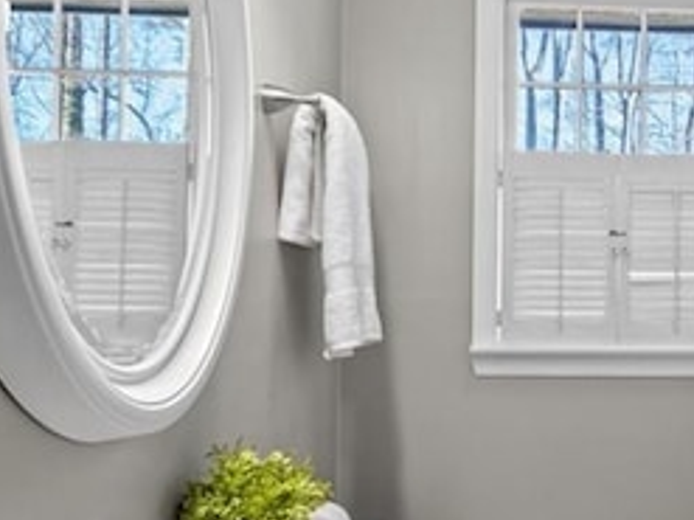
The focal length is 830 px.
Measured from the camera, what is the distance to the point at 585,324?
2071mm

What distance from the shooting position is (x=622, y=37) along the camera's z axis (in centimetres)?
217

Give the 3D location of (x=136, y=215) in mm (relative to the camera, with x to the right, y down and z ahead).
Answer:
(-220, -46, 984)

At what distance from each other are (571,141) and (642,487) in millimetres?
924

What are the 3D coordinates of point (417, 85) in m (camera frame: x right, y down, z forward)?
(0.19, -0.44, 2.18)

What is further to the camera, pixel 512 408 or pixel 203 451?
pixel 512 408

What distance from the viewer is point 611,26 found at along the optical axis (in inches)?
85.9

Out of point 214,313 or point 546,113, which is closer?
point 214,313

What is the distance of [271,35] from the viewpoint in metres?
1.58

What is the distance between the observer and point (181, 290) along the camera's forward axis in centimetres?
109

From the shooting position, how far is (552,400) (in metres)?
2.07

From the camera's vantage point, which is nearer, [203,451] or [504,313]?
[203,451]

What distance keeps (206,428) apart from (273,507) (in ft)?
0.61

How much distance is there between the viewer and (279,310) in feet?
5.21

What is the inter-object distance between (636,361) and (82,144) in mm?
1554

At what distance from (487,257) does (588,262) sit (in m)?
0.26

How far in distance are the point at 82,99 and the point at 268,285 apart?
0.68 meters

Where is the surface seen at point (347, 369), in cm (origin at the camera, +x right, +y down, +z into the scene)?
(1, 28, 216)

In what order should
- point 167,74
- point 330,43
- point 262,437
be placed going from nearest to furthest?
point 167,74, point 262,437, point 330,43

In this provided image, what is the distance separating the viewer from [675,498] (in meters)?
2.00

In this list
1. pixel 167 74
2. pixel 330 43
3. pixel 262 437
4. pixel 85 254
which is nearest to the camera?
pixel 85 254

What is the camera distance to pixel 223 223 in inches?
48.5

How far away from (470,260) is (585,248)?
30 centimetres
